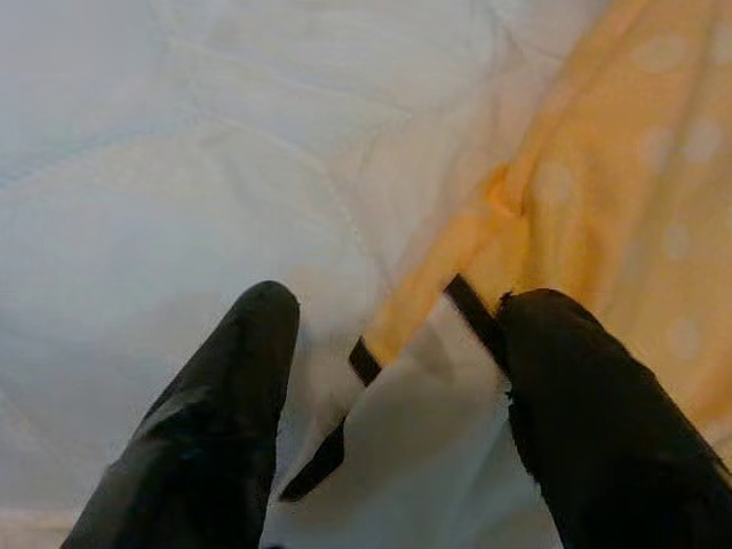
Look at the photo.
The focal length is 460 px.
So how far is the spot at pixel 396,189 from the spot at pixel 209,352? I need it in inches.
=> Approximately 2.8 in.
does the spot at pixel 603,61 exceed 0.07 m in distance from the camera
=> yep
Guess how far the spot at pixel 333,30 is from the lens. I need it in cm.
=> That's 14.5 cm.
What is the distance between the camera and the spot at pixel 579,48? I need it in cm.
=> Looks like 13.8 cm.
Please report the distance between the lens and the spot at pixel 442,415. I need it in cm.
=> Roughly 11.4 cm.
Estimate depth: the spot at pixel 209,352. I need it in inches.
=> 3.0 in, roughly.
